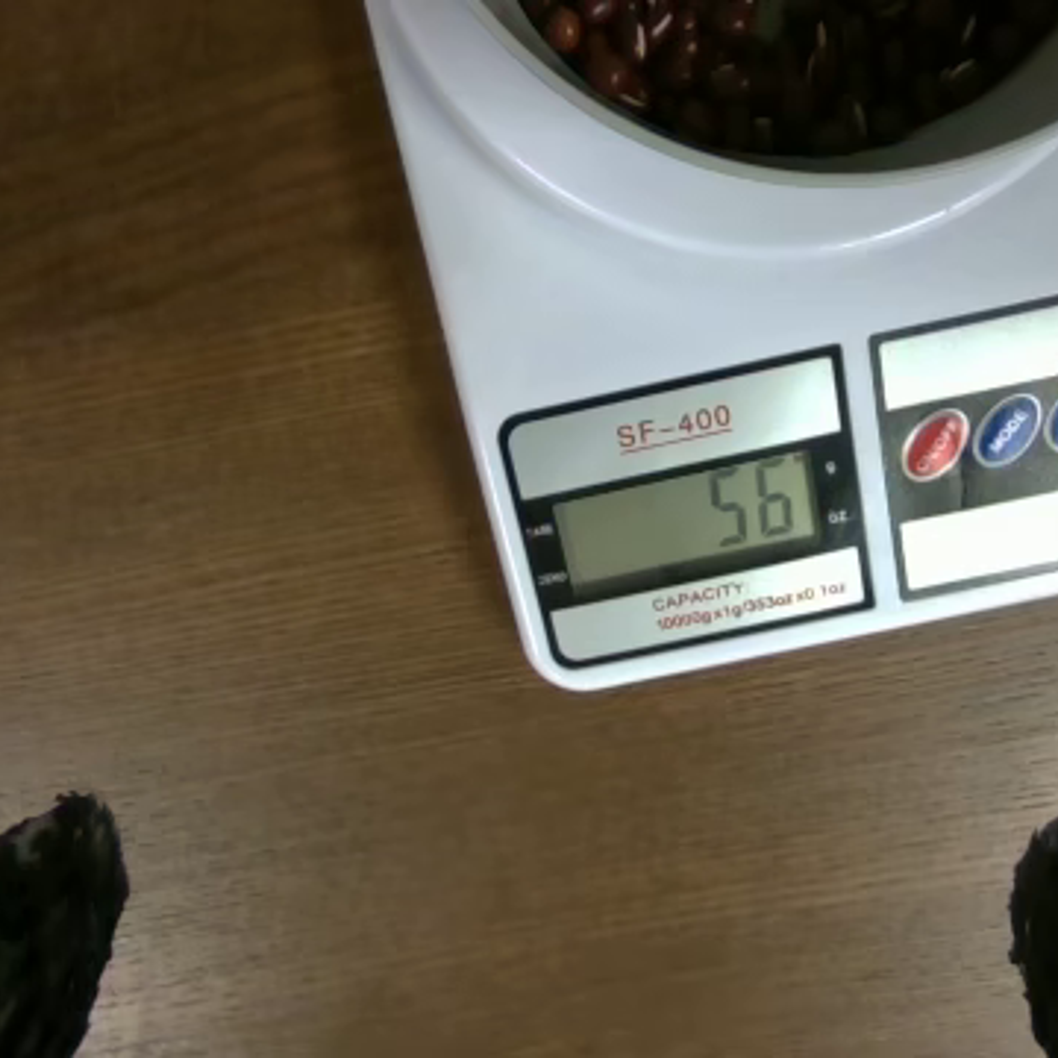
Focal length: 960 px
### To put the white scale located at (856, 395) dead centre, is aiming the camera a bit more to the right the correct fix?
yes

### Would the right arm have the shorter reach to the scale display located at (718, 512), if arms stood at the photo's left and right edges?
yes

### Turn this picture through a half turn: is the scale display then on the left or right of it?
left

